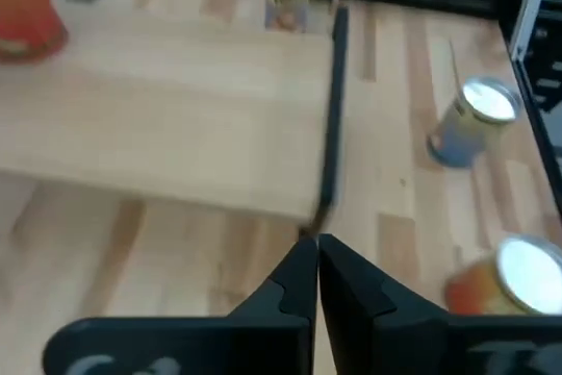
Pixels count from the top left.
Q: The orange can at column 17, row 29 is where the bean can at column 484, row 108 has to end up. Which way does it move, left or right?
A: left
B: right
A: A
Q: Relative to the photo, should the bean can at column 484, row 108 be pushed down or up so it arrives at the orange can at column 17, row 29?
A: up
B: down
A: A
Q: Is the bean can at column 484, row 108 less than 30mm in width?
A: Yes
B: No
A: B
